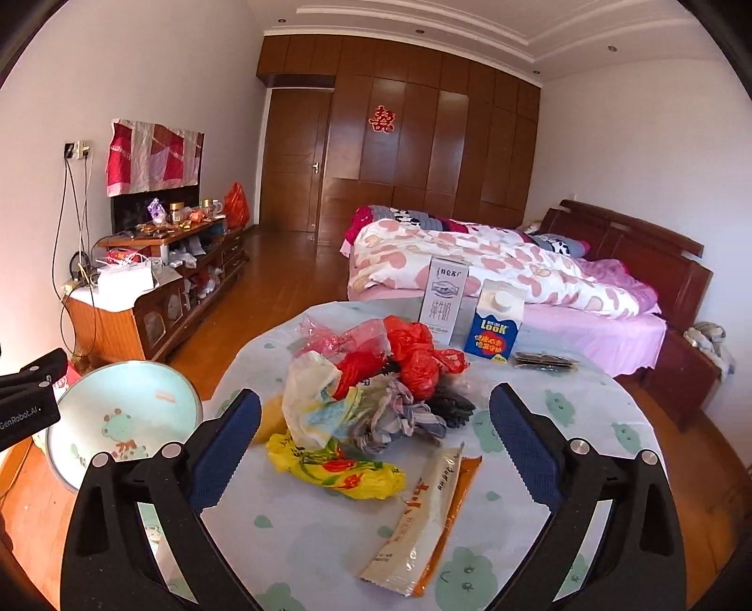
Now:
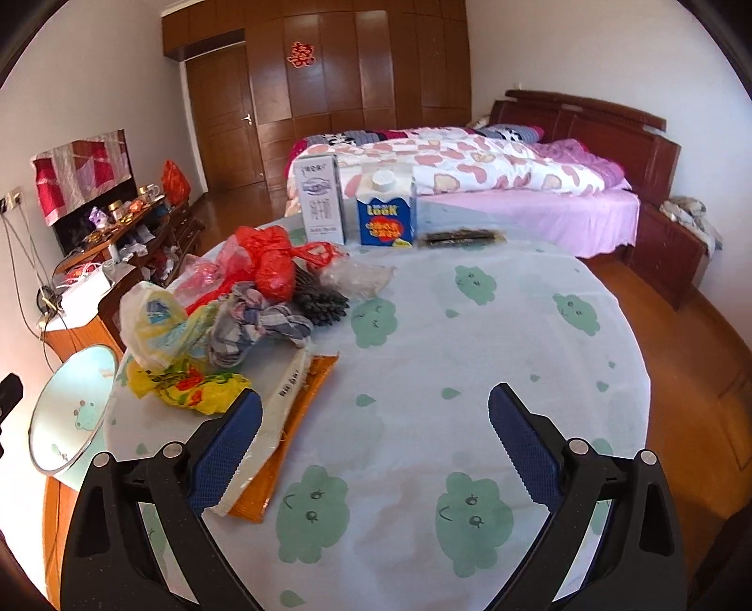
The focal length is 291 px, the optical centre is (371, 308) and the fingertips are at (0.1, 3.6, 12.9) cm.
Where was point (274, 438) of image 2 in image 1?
[440, 526]
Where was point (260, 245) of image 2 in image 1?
[411, 341]
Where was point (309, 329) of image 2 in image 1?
[445, 430]
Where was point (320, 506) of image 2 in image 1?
[472, 578]
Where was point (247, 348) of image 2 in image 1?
[397, 439]
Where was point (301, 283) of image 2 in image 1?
[438, 385]
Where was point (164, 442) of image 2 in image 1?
[300, 518]
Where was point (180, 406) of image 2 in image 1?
[323, 485]
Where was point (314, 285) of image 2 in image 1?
[448, 389]
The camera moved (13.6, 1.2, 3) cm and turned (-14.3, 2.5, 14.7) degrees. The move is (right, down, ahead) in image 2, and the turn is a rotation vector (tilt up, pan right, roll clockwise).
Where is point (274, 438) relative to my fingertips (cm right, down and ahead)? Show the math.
Match in image 1: (440, 526)
Lens distortion: too large to triangulate
Estimated depth ≈ 16.5 cm
Right of the camera ≈ -6.2 cm
Down from the camera ≈ 8.3 cm
From the fingertips = (right, down, depth) − fingertips = (-6.2, 8.3, 16.5) − (0.1, 3.6, 12.9) = (-6.3, 4.7, 3.6) cm
Between the fingers? no
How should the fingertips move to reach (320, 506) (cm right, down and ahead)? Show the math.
Match in image 1: (472, 578)
Lens distortion: too large to triangulate
Estimated depth ≈ 14.1 cm
Right of the camera ≈ -3.1 cm
Down from the camera ≈ 11.7 cm
From the fingertips = (right, down, depth) − fingertips = (-3.1, 11.7, 14.1) − (0.1, 3.6, 12.9) = (-3.2, 8.1, 1.2) cm
Between the fingers? no
